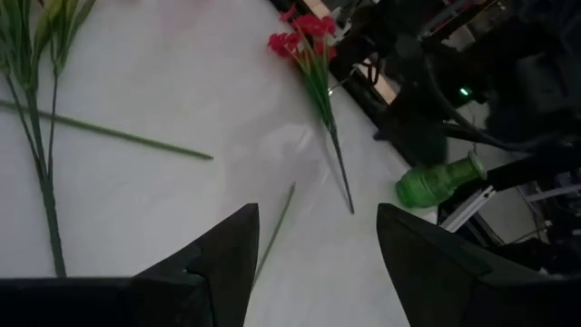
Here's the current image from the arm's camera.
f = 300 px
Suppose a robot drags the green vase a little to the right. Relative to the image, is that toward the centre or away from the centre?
away from the centre

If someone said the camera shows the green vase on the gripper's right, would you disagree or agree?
agree

